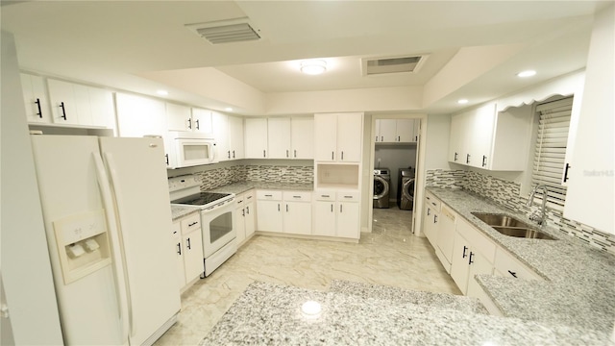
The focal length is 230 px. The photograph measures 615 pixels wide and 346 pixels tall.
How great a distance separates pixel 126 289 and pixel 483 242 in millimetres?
2780

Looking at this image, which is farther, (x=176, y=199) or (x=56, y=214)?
(x=176, y=199)

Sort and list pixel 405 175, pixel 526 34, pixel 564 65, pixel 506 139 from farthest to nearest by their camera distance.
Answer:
pixel 405 175 → pixel 506 139 → pixel 564 65 → pixel 526 34

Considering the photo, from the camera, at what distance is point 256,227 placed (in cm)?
400

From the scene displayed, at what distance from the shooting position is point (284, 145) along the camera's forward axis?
158 inches

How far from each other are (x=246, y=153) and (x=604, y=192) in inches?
158

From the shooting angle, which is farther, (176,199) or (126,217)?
(176,199)

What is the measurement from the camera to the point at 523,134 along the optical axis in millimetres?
2432

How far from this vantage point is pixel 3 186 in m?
1.00

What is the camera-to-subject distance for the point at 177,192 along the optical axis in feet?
9.30

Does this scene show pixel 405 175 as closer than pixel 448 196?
No

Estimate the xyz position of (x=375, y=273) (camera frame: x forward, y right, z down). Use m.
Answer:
(2.87, 0.85, 1.27)

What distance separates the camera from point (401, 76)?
282 cm

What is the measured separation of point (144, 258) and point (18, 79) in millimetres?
1245

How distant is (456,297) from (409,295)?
311 millimetres

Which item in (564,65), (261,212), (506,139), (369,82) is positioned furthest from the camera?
(261,212)

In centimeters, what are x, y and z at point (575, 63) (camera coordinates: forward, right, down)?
(145, 171, -70)

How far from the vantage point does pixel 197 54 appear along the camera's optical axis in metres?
1.45

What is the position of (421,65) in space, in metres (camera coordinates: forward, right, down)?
(2.38, 1.19, -1.12)

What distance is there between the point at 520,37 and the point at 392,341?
153 cm

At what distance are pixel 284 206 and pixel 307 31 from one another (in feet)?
10.1

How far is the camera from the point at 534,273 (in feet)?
4.50

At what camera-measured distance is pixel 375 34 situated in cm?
111
